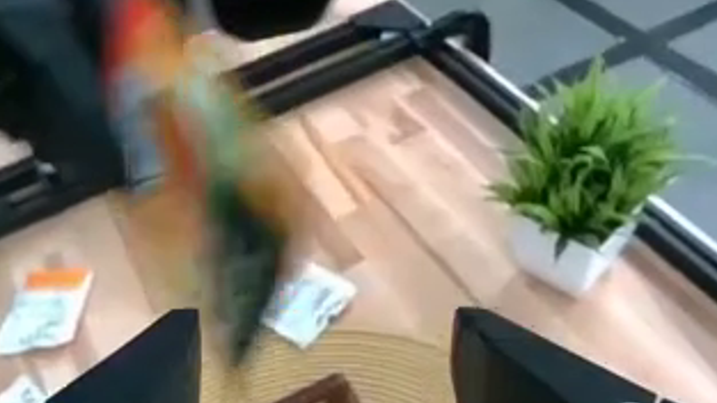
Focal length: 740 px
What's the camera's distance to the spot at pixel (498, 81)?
The distance between the lens and the spot at pixel (498, 81) is 722 millimeters.

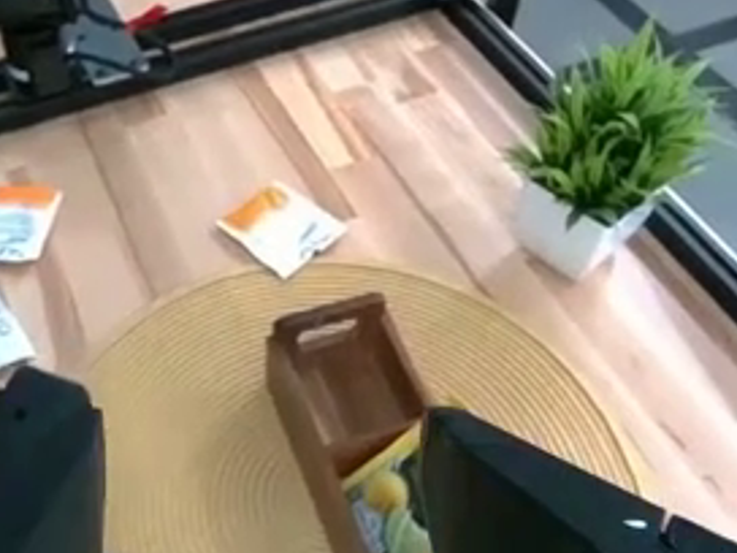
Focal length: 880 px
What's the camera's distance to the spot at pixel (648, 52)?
The distance between the lens and the spot at pixel (648, 52) is 579 millimeters.

